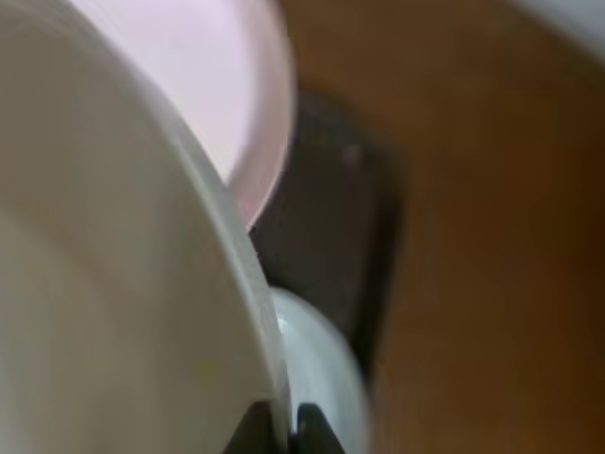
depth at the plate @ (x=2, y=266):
11.4 centimeters
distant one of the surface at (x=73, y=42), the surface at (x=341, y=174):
The surface at (x=341, y=174)
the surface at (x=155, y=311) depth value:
10.7 centimeters
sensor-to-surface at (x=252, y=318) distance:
10.1 centimeters
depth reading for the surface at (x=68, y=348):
11.3 centimeters
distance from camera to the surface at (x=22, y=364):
11.5 centimeters
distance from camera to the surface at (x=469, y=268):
42.4 centimeters
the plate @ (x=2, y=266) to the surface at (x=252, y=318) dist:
5.7 centimeters
